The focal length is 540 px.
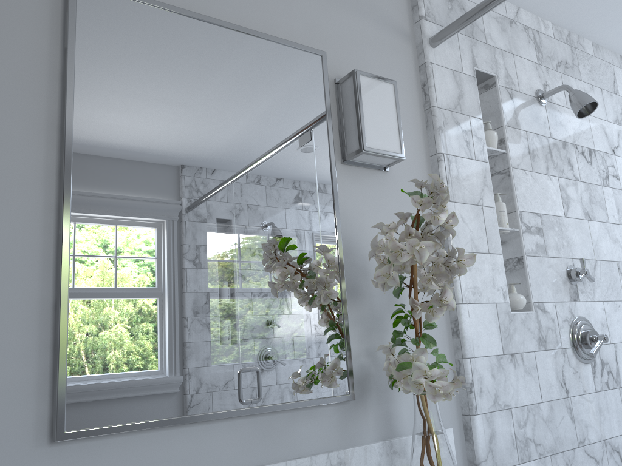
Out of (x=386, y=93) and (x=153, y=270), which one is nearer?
(x=153, y=270)

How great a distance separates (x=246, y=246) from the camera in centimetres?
129

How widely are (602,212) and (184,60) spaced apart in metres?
4.43

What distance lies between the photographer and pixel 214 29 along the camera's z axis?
1.37 m

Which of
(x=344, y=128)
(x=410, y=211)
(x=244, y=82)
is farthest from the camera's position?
(x=410, y=211)

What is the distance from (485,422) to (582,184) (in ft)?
7.60

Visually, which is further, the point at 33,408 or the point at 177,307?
the point at 177,307

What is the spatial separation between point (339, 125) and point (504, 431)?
327cm

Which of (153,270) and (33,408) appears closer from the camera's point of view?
(33,408)

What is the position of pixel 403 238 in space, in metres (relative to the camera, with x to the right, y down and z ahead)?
(0.21, 0.01, 1.22)

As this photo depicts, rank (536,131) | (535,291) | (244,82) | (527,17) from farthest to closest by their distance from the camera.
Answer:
1. (527,17)
2. (536,131)
3. (535,291)
4. (244,82)

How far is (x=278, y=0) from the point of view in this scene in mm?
1548

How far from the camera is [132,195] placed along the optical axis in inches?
45.6

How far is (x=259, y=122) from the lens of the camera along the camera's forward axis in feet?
4.55

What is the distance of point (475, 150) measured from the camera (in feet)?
17.5

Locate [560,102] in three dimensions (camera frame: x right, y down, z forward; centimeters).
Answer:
(243, -128, 525)

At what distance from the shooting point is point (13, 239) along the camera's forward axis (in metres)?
1.04

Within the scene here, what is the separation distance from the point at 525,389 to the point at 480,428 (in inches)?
111

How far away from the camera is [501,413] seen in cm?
405

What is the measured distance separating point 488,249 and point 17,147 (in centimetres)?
434

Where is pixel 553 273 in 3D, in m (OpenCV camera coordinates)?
(2.03, 0.34, 4.50)

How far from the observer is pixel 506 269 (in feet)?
15.6

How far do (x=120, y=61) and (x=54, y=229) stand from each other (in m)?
0.41
